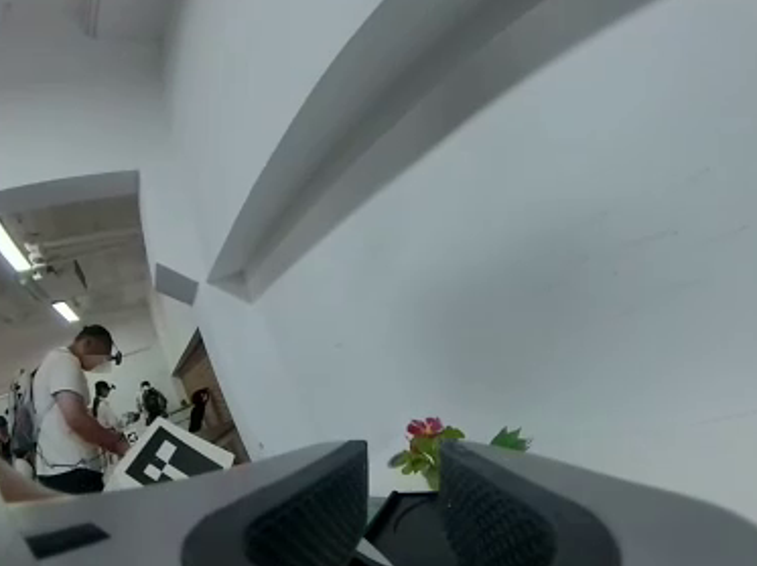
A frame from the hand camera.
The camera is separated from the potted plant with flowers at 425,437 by 435 mm.
